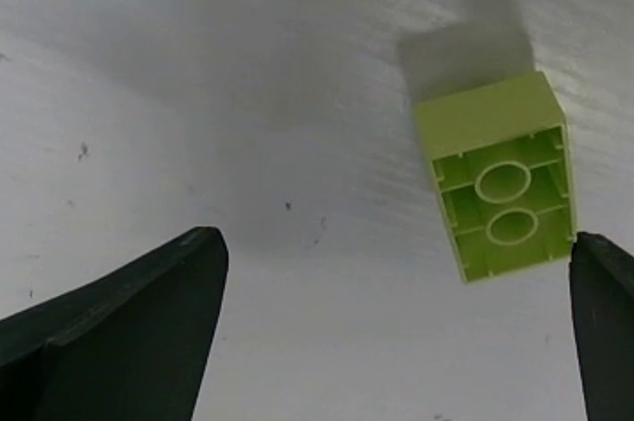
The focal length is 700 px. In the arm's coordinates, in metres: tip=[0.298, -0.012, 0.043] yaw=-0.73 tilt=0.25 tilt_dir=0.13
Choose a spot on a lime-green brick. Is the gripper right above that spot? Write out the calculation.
Lime-green brick: pixel (495, 140)
Going straight down, the gripper lands at: (368, 145)
Offset right in the image ≈ 0.026 m
Offset up in the image ≈ 0.017 m
Image right, in the arm's axes = (cos(yaw), sin(yaw)) = (cos(-0.73), sin(-0.73)) = (0.745, -0.667)
Image up, in the arm's axes = (-sin(yaw), cos(yaw)) = (0.667, 0.745)
Move = offset right × image right + offset up × image up = 0.026 × (0.745, -0.667) + 0.017 × (0.667, 0.745) = (0.031, -0.005) m
Goal = tip + move = (0.298, -0.012) + (0.031, -0.005) = (0.329, -0.017) m
Length of the move = √(0.031² + (-0.005)²) = 0.031 m
Lined up (within 0.02 m)? 0.031 ≥ 0.02, so no
